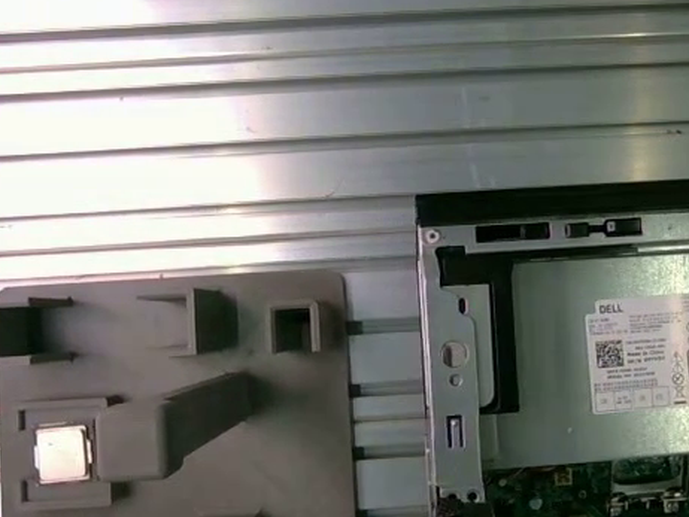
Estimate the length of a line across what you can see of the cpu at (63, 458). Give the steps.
True size ≈ 3.4 cm
Edges: (63, 425), (63, 481)
Size in pixels = 481 − 425 = 56 px
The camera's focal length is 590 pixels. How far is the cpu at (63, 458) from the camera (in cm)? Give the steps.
Depth = focal length × true size / size in pixels = 590 × 3.4 / 56 = 35.8 cm
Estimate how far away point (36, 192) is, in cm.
37.7
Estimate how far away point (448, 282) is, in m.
0.207
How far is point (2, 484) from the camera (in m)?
0.362
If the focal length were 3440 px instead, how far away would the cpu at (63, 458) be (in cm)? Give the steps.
Depth = focal length × true size / size in pixels = 3440 × 3.4 / 56 = 208.9 cm
